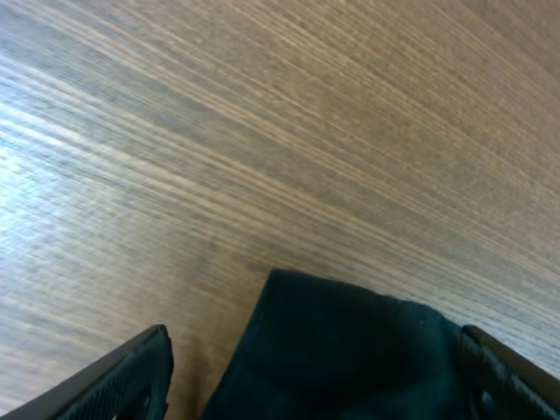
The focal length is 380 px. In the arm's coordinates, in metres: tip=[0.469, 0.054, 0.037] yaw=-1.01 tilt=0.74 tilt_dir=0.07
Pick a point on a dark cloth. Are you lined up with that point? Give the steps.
Dark cloth: at (344, 355)
Spot straight below the gripper: (264, 324)
Offset right in the image: about 0.033 m
Offset up in the image: about -0.013 m
Image right, in the arm's axes = (cos(yaw), sin(yaw)) = (cos(-1.01), sin(-1.01)) = (0.532, -0.847)
Image up, in the arm's axes = (-sin(yaw), cos(yaw)) = (0.847, 0.532)
Move = offset right * image right + offset up * image up = 0.033 * (0.532, -0.847) + (-0.013) * (0.847, 0.532) = (0.007, -0.035) m
Target = tip + move = (0.469, 0.054) + (0.007, -0.035) = (0.476, 0.019) m
Length of the move = sqrt(0.007^2 + (-0.035)^2) = 0.036 m
Lined up (within 0.02 m)? 0.036 >= 0.02, so no
